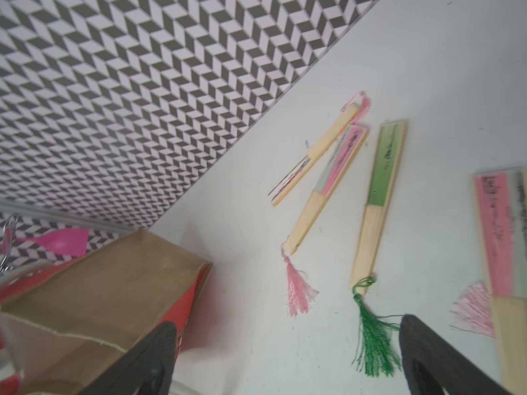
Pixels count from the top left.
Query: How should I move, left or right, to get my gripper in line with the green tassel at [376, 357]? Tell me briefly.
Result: From what I can see, right.
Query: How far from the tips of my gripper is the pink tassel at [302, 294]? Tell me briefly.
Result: Around 9.3 inches to the pink tassel at [302, 294].
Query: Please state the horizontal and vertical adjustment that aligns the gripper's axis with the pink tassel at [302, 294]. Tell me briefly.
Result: Move 2.2 inches right and 6.4 inches down.
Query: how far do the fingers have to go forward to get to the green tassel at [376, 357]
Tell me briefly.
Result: 3.1 inches from the fingertips.
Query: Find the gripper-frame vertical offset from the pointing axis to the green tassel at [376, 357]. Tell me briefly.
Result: That's 6.1 inches down, gripper frame.
